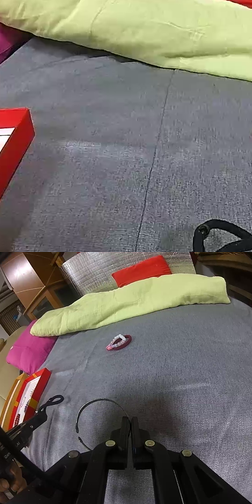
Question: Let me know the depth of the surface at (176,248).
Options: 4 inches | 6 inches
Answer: 6 inches

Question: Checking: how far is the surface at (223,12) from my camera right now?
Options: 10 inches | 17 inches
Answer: 17 inches

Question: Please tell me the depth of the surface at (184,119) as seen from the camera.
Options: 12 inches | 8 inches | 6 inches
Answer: 12 inches

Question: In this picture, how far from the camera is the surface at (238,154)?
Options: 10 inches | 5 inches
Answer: 10 inches

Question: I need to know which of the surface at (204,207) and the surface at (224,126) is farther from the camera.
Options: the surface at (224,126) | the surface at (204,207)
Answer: the surface at (224,126)

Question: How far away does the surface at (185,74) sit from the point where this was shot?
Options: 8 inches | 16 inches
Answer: 16 inches

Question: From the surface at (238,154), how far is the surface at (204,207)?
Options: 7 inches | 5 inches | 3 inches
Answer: 3 inches

